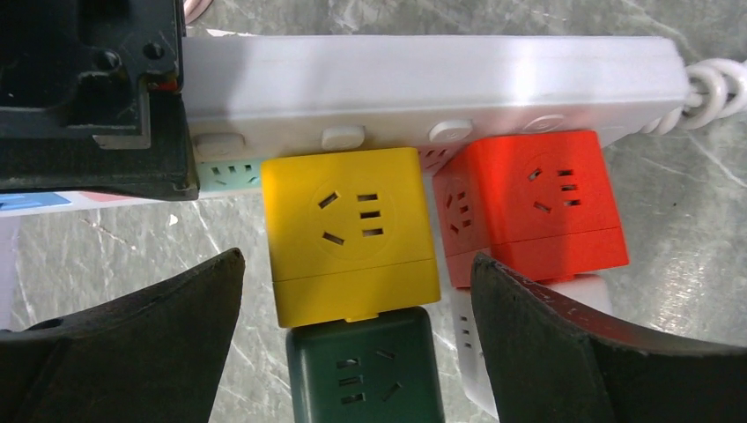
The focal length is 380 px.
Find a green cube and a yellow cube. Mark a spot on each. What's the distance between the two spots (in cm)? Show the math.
Green cube: pixel (361, 363), depth: about 13.0 cm
Yellow cube: pixel (349, 228), depth: about 13.2 cm
Offset in the image plane: about 4.6 cm
Depth offset = 13.2 - 13.0 = 0.2 cm
Distance = sqrt(offset in the image plane^2 + depth offset^2) = sqrt(4.6^2 + 0.2^2) = 4.6 cm
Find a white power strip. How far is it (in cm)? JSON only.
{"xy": [584, 288], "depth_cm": 15.2}
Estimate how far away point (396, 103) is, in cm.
12.9
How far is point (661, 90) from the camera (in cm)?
14.8
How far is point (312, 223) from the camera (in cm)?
13.0
